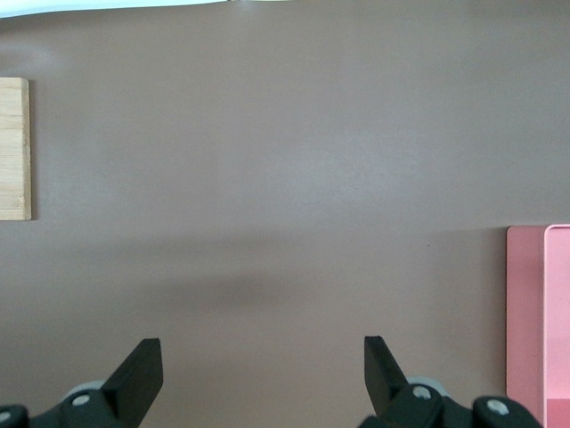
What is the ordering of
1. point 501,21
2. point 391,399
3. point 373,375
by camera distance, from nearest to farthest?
point 391,399
point 373,375
point 501,21

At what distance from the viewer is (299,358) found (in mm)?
595

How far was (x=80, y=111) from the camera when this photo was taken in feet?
1.920

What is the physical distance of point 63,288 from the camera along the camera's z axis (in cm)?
59.4

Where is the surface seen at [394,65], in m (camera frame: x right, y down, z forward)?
(0.180, -0.253, 0.578)

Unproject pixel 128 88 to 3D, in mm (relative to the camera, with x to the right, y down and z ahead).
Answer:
(-270, -216, 584)

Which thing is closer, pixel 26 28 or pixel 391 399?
pixel 391 399

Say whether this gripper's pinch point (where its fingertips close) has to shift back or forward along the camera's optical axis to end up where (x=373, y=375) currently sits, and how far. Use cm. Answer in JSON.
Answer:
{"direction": "back", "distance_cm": 2.7}

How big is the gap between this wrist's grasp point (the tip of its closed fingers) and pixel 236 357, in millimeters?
477

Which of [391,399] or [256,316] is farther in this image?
[256,316]

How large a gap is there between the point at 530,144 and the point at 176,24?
0.634m

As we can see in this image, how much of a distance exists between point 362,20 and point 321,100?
0.149 meters

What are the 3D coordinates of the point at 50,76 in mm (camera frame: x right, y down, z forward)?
(-405, -238, 584)

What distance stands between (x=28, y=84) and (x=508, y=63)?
81.6 cm

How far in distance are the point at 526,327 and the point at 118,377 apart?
0.608 m

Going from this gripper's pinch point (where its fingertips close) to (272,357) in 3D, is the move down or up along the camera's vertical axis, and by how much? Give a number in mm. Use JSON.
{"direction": "down", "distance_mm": 185}

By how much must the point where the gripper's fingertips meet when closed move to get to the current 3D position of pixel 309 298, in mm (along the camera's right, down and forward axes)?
(49, 82, 428)

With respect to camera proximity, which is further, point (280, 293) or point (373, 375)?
point (280, 293)

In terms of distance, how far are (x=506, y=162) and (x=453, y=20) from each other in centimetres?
25.5

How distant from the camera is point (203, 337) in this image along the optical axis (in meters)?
0.595

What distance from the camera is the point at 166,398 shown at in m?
0.599

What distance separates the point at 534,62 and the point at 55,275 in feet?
2.936

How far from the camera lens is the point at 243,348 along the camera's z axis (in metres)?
0.595

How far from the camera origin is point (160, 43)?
581mm

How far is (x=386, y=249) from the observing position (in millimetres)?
588

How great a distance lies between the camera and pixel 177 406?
0.599 metres

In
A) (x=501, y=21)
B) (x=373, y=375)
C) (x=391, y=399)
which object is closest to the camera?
(x=391, y=399)
